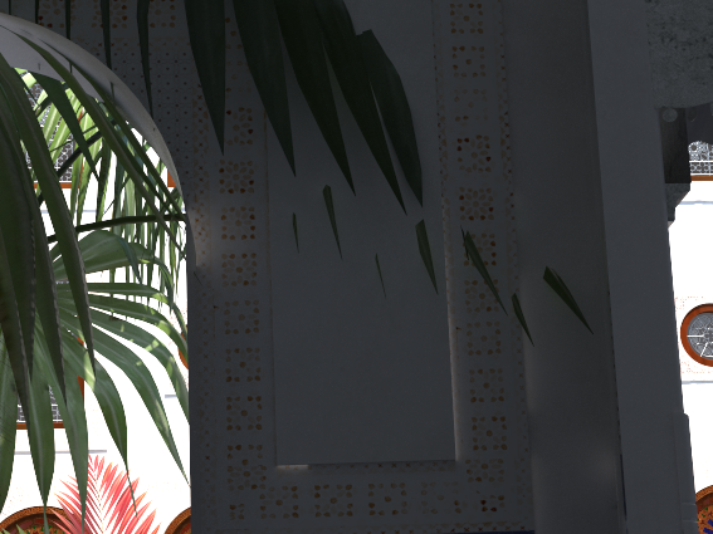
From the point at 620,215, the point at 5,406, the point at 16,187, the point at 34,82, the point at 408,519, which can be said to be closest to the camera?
the point at 16,187

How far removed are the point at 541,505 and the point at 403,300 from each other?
1.18 feet

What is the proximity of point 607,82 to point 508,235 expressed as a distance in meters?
0.31

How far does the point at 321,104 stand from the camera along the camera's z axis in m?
1.63

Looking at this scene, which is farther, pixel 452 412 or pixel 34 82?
pixel 34 82

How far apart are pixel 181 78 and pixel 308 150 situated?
219mm

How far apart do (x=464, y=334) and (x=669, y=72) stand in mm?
446

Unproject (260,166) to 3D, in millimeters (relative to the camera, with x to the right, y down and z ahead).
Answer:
(-141, -144, 1697)

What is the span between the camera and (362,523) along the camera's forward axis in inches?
59.9

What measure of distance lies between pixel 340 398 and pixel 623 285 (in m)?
0.44

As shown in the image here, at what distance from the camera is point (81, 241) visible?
2659 millimetres

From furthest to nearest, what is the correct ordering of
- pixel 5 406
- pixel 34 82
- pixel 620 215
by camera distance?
1. pixel 34 82
2. pixel 5 406
3. pixel 620 215

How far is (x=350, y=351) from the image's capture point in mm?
1600

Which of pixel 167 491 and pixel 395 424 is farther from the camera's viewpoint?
pixel 167 491

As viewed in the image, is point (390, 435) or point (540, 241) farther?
point (540, 241)

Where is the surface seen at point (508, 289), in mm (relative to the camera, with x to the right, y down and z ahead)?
(225, 34, 1651)

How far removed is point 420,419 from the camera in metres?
1.57

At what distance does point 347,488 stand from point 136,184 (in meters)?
0.51

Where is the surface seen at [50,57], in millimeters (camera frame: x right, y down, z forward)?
(-406, -271, 1566)

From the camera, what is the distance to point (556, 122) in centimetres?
176

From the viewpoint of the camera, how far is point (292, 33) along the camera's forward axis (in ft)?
5.53

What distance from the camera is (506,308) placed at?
1.64 m

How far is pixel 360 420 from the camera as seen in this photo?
1.57 metres
